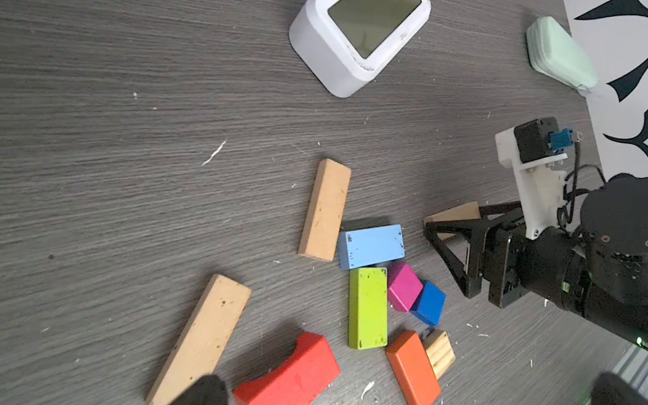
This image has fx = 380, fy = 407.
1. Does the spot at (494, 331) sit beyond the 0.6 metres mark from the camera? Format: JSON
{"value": false}
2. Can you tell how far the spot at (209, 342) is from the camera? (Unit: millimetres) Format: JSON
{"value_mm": 257}
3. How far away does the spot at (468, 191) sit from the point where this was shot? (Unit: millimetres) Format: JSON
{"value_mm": 413}
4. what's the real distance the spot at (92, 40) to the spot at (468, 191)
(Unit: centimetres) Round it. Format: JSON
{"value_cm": 35}
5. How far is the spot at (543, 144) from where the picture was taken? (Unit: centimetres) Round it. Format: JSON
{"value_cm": 26}
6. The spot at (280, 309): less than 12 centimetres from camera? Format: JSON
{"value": false}
